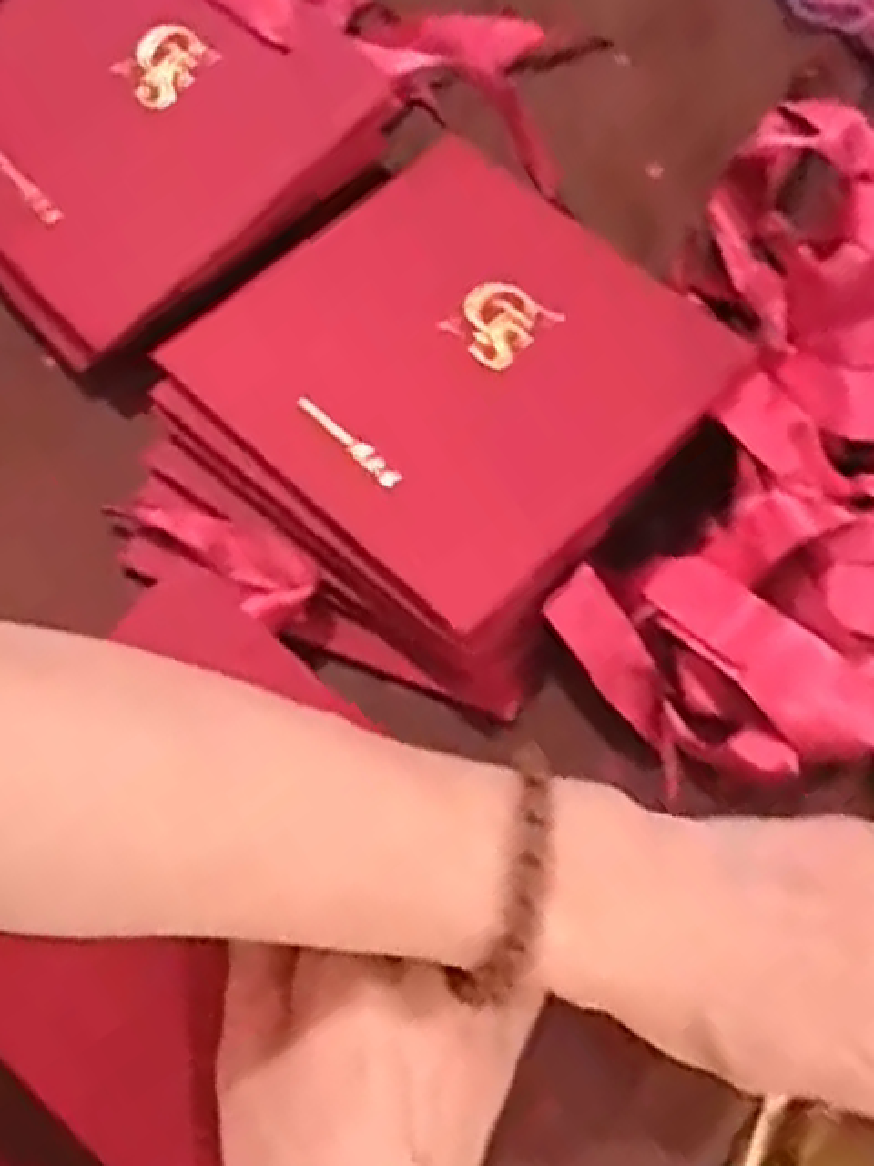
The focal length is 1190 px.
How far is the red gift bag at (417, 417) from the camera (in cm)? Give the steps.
Edges: (566, 215), (283, 506)
Actual size ≈ 13.2 cm
Apparent size = √((566 − 283)² + (506 − 215)²) = 406 px
Distance from the camera = focal length × actual size ÷ apparent size = 1190 × 13.2 ÷ 406 = 38.7 cm
